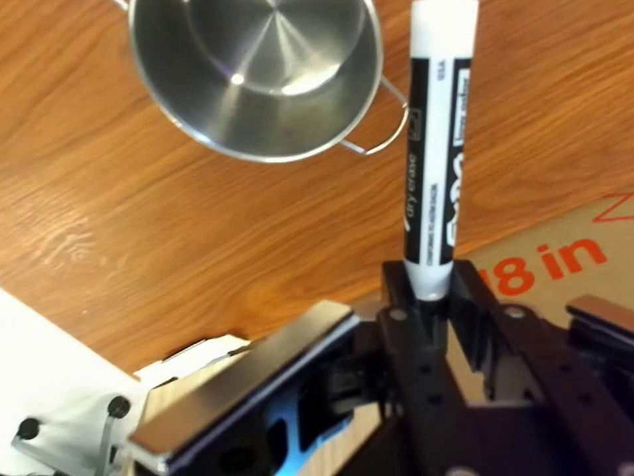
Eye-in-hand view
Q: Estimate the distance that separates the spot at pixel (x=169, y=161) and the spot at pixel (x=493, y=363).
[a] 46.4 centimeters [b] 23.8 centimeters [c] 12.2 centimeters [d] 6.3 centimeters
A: [b]
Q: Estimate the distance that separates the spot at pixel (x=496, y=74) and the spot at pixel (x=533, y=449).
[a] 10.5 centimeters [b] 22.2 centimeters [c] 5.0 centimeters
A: [b]
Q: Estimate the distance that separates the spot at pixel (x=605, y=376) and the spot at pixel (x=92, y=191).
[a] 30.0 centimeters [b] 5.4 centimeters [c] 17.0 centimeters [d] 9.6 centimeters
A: [a]
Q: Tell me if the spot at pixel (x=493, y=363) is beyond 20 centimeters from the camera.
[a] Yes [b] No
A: [b]
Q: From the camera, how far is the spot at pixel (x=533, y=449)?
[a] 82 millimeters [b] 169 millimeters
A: [a]
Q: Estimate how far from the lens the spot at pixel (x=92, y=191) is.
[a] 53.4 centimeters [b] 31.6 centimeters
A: [b]
